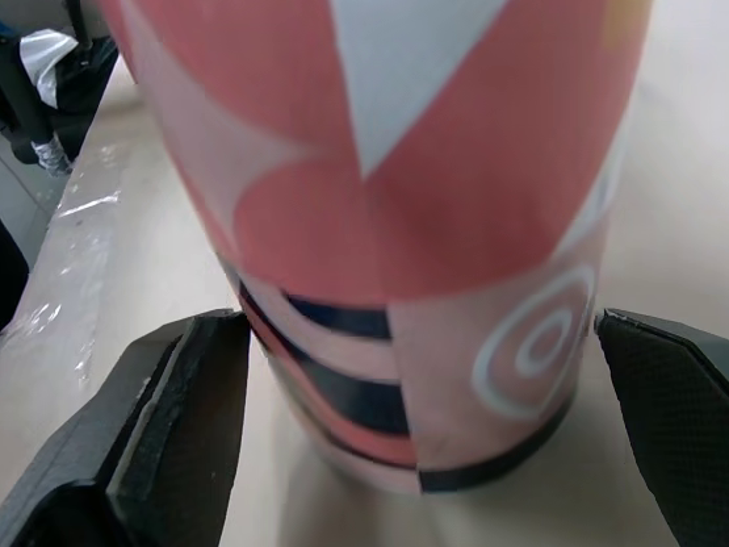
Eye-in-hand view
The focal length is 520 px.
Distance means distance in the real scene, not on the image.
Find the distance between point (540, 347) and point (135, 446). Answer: 5.6 cm
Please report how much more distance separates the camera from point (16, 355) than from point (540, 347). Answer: 6.8 cm
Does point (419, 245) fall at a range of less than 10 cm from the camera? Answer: Yes
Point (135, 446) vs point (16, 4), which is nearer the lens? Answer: Point (135, 446)
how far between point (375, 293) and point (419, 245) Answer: 0.9 cm
